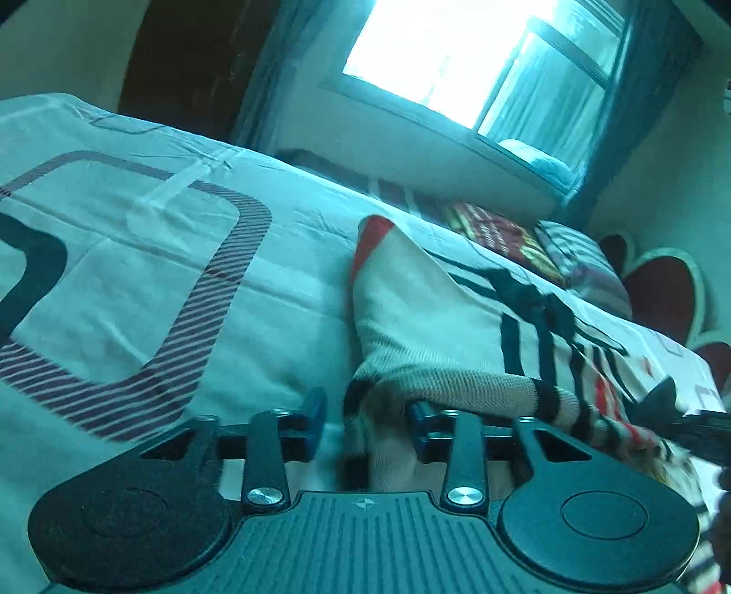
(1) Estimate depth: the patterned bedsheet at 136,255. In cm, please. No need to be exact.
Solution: about 17 cm
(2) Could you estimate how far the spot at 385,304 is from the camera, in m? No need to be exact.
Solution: about 0.21 m
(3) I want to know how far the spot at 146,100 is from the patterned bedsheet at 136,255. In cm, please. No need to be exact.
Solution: about 193 cm
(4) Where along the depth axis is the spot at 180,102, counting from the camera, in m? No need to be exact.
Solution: about 1.35 m
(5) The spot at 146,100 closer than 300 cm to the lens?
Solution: yes
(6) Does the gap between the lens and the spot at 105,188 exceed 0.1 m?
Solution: yes
